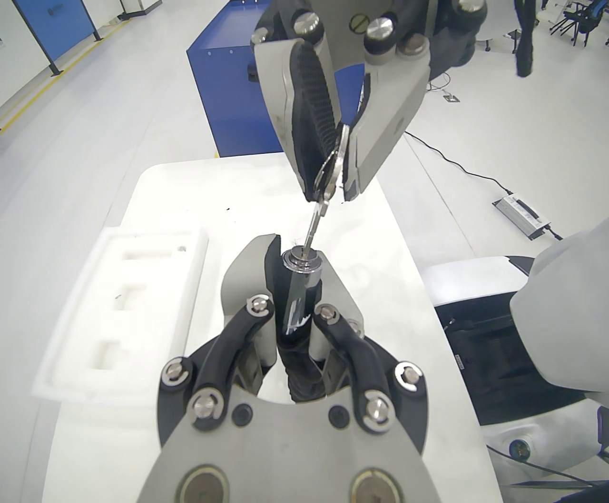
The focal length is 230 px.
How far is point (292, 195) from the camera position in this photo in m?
0.53

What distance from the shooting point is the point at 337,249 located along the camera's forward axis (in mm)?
443

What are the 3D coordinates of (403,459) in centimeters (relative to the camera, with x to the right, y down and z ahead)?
(2.6, 4.7, 5.0)

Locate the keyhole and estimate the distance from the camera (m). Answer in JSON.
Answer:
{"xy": [302, 257], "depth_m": 0.098}

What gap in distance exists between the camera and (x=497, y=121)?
178.3 cm

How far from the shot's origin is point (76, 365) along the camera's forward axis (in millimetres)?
308

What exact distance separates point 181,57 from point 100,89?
101.9 centimetres

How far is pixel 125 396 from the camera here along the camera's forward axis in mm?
285

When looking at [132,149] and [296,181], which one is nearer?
[296,181]

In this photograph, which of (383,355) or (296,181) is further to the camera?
(296,181)

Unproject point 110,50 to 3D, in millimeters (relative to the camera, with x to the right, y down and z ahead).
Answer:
(-2675, -3022, 3035)

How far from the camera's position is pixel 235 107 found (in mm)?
577

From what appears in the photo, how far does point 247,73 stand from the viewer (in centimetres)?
51.4

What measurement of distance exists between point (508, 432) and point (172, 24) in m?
5.84

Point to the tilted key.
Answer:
(317, 225)

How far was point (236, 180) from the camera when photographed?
555 mm

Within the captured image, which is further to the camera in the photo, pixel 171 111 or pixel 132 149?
pixel 171 111

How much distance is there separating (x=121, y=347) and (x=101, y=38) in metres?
5.84

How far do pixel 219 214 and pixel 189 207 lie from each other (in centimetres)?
7.6

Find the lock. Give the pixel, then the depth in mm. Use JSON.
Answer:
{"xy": [300, 305], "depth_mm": 98}
